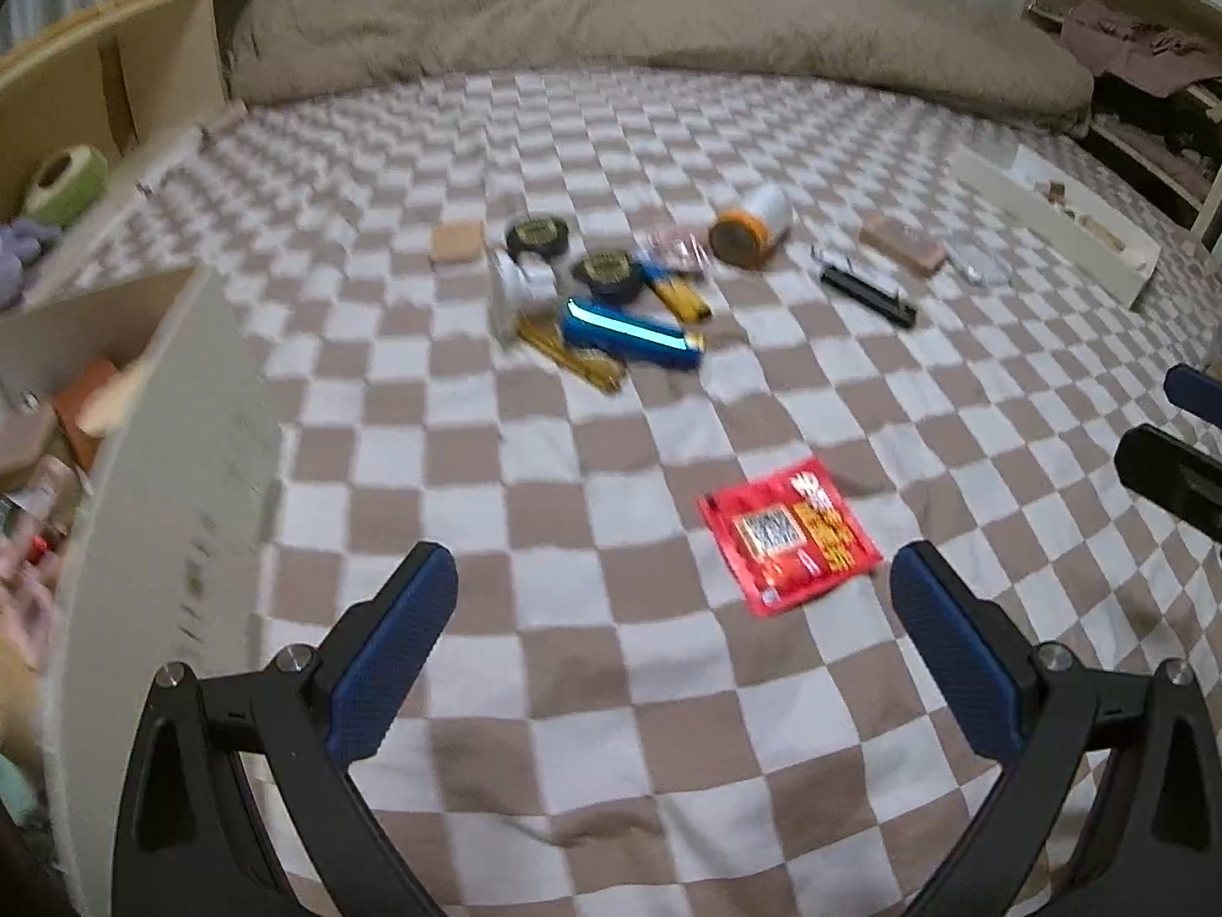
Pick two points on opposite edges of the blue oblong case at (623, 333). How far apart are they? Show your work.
True span ≈ 8.5 cm
Endpoints: (560, 318), (703, 353)
Span in pixels = √((703 - 560)² + (353 - 318)²) = 147 px
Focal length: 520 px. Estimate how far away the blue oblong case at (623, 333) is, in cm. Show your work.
Distance = focal length × true span / span in pixels = 520 × 8.5 / 147 = 30.1 cm
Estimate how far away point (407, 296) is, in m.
0.328
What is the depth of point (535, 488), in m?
0.237
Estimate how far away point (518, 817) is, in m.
0.133
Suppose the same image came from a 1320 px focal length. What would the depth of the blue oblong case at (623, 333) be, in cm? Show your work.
Distance = focal length × true span / span in pixels = 1320 × 8.5 / 147 = 76.3 cm
